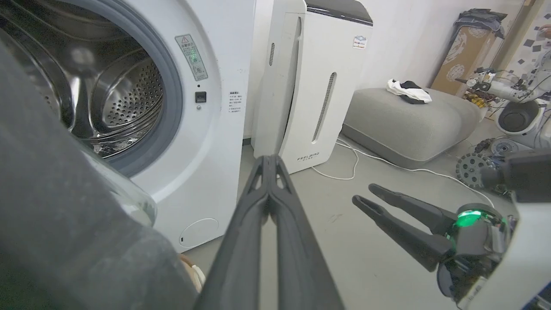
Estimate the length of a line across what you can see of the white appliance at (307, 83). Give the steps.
Real size ≈ 39.1 cm
Opposite edges: (263, 75), (353, 92)
Size in pixels = √((353 − 263)² + (92 − 75)²) = 92 px
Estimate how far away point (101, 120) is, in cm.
66.0
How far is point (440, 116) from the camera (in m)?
1.125
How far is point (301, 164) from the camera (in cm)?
103.4
